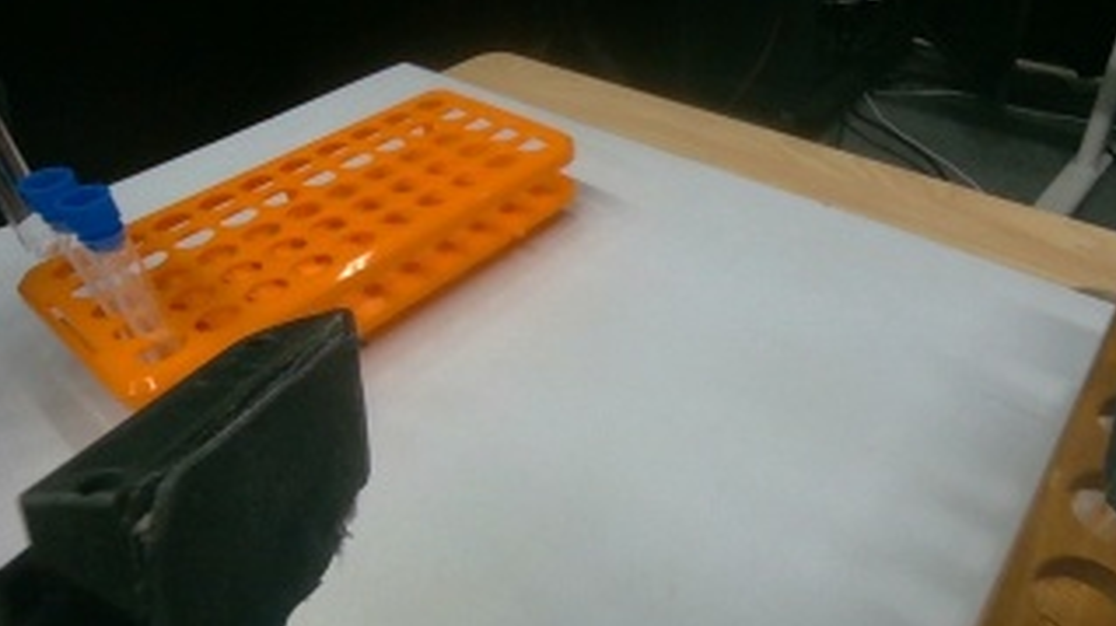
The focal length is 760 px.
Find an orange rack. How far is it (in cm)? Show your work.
Location: (362, 218)
Edge pixels: (79, 355), (568, 137)
Apparent size = sqrt((568 - 79)^2 + (355 - 137)^2) = 535 px
Real size: about 24.3 cm
Depth = focal length * real size / apparent size = 760 * 24.3 / 535 = 34.5 cm
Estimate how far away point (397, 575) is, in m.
0.269
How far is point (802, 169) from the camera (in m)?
0.514
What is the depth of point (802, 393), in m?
0.328
